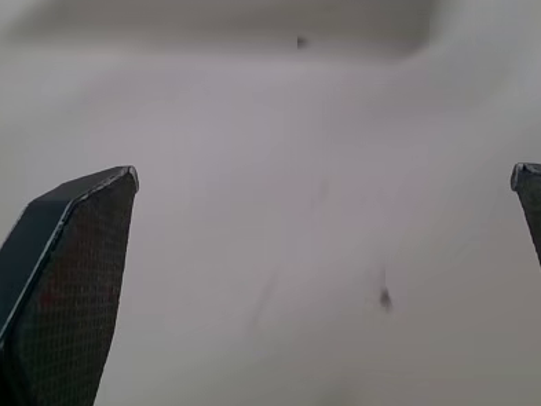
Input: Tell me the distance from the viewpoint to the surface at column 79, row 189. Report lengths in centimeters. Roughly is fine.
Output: 8 cm
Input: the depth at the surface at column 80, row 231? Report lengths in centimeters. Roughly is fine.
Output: 7 cm
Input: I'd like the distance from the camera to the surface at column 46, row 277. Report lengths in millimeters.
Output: 65 mm
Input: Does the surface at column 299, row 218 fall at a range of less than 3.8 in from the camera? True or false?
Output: False
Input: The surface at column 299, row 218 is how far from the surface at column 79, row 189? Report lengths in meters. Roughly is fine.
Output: 0.12 m
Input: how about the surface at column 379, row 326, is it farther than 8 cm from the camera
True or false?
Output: True
